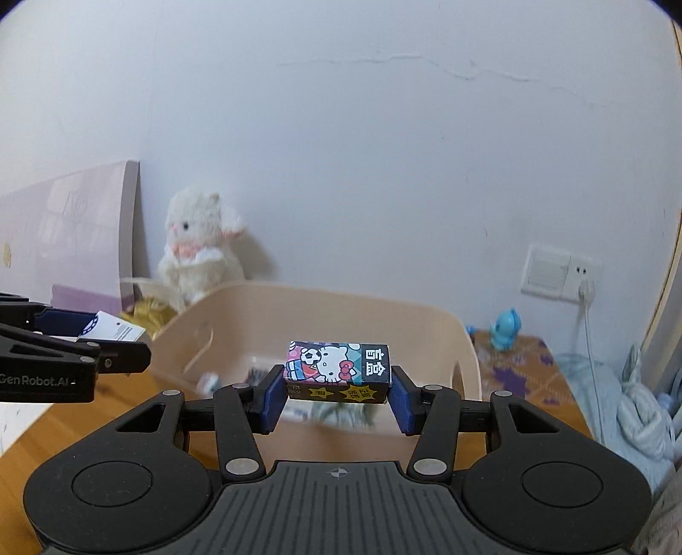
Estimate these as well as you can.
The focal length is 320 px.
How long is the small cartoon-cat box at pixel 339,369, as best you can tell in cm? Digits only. 4.4
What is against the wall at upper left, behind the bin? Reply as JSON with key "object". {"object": "white plush toy"}
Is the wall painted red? No, it's pale.
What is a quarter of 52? A quarter of 52 is 13.
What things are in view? Grippers, small boxes, beige bin, plush toy, blue figure, wall switch and socket, cloths
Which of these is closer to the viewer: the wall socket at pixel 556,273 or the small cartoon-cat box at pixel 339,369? small cartoon-cat box
